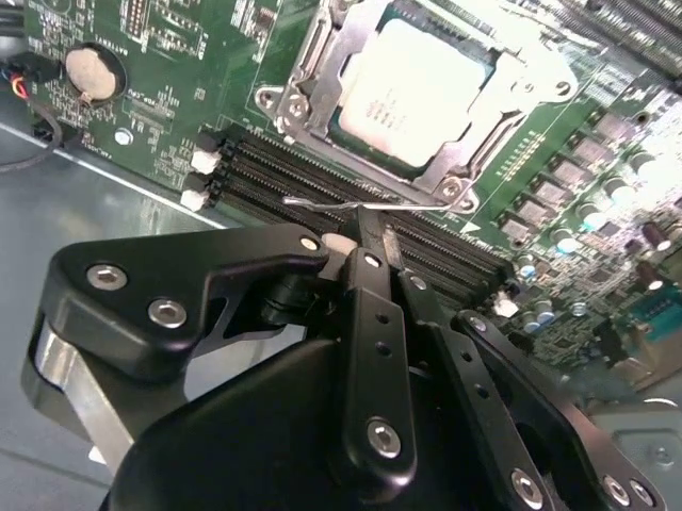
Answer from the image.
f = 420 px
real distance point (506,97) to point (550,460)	0.119 m
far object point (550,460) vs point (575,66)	point (575,66)
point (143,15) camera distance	0.156 m
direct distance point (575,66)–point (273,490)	0.161 m
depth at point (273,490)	0.057 m
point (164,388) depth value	0.069 m
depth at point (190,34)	0.158 m
